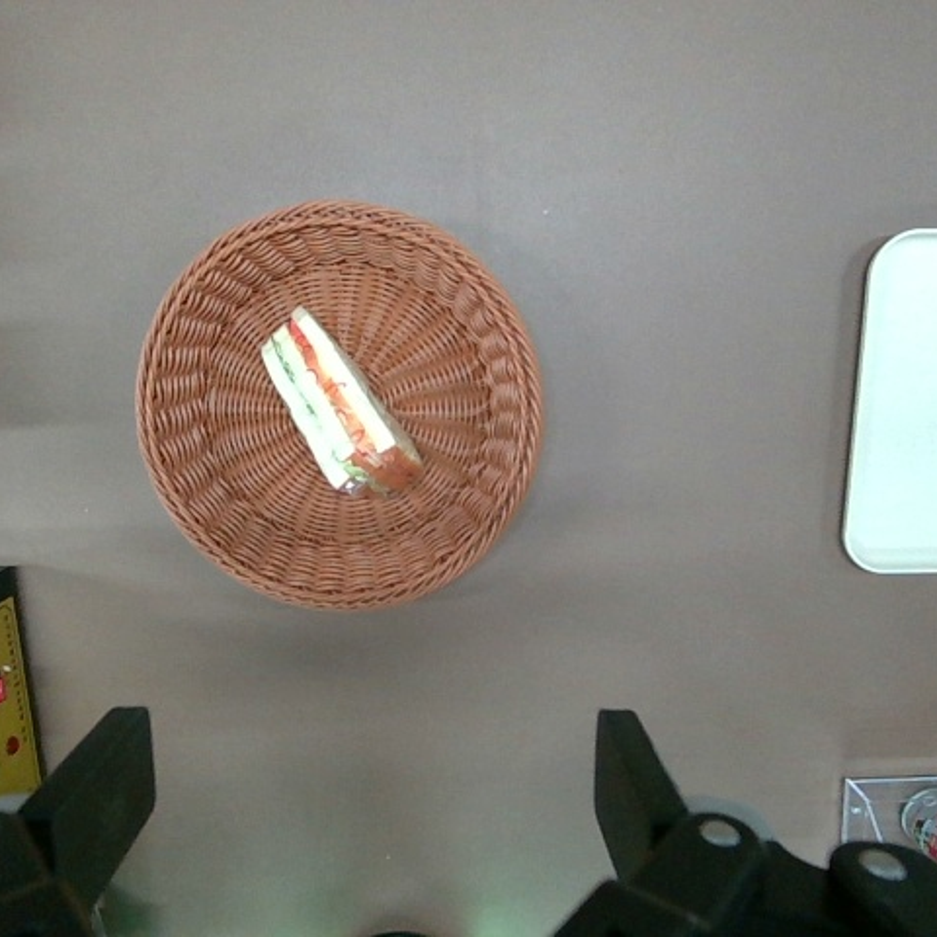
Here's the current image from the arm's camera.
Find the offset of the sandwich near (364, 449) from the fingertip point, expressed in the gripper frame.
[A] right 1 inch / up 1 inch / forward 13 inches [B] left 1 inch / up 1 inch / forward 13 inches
[B] left 1 inch / up 1 inch / forward 13 inches
